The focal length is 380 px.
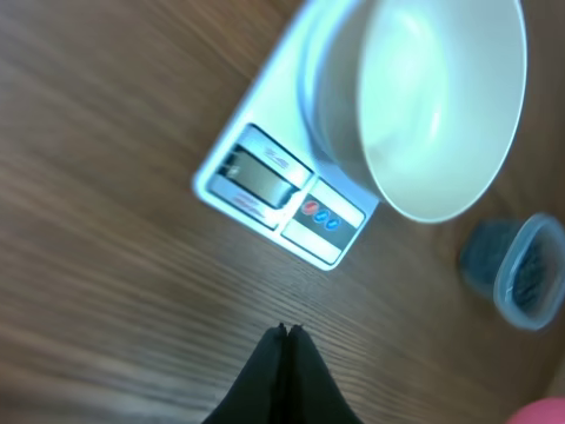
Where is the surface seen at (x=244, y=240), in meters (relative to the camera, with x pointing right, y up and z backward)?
(-0.030, -0.023, -0.303)

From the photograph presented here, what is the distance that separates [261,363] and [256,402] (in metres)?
0.013

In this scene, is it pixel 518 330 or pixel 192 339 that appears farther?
pixel 518 330

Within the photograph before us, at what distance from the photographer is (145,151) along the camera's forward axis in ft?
0.816

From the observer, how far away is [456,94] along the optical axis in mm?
299

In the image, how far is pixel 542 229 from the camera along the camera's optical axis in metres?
0.428

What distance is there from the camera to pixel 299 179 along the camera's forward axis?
290 millimetres

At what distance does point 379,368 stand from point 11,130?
0.410 m

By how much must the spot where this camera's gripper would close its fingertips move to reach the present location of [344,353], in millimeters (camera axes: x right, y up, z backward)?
(64, -114, -302)

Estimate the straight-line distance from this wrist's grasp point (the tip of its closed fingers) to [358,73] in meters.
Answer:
0.147

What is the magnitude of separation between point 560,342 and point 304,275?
678mm

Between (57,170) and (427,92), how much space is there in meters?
0.270

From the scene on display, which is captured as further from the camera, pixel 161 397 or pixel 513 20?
pixel 161 397

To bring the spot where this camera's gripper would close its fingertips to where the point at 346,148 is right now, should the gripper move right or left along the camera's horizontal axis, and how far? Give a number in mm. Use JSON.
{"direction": "right", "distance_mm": 36}

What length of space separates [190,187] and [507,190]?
1.397ft

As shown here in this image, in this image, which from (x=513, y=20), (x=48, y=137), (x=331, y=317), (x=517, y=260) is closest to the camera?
(x=48, y=137)

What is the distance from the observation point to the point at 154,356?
0.286m

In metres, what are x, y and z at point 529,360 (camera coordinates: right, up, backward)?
(0.442, -0.267, -0.666)

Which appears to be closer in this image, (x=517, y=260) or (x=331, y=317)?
(x=331, y=317)

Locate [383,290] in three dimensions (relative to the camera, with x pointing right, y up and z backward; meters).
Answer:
(0.108, -0.084, -0.407)

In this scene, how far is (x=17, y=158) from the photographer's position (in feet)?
0.703

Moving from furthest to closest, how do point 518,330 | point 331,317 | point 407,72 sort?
point 518,330, point 331,317, point 407,72

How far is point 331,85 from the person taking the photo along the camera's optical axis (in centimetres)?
21.6

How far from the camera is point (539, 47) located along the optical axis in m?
0.459

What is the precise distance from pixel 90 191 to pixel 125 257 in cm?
4.9

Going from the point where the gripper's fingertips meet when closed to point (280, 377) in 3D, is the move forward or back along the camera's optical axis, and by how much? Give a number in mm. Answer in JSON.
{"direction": "back", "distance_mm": 21}

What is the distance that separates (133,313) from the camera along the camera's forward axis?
10.62 inches
